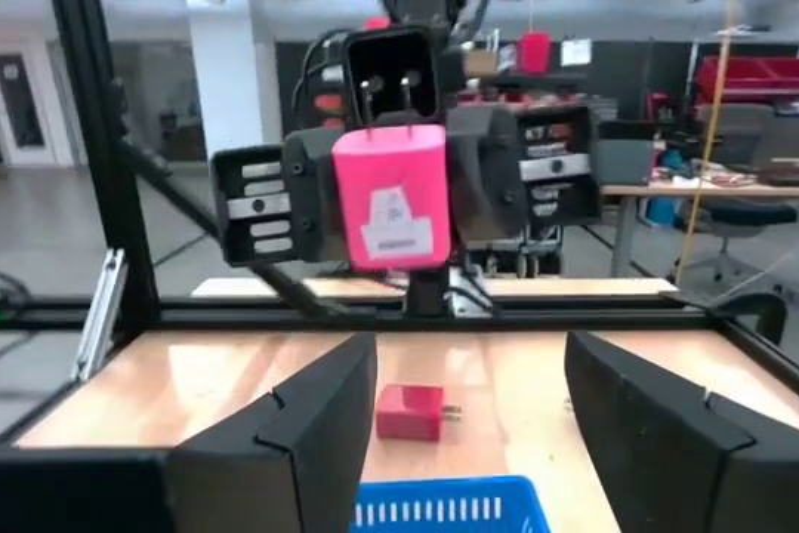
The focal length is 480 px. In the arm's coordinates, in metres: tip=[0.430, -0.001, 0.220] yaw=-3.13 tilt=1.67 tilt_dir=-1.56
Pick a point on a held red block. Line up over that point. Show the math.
Held red block: pixel (389, 194)
Where the gripper would land: below the picture
Gap right in the picture ~ -0.022 m
Gap up in the picture ~ 0.061 m
Picture right, in the arm's axes = (cos(yaw), sin(yaw)) = (cos(-3.13), sin(-3.13)) = (-1.000, -0.012)
Picture up, in the arm's axes = (-sin(yaw), cos(yaw)) = (0.012, -1.000)
Move = gap right * picture right + gap up * picture up = -0.022 * (-1.000, -0.012) + 0.061 * (0.012, -1.000) = (0.023, -0.061) m
Goal = tip + move = (0.430, -0.001) + (0.023, -0.061) = (0.453, -0.062) m
Distance to move = sqrt(0.023**2 + (-0.061)**2) = 0.065 m
Already lined up (within 0.02 m)? 0.065 >= 0.02, so no
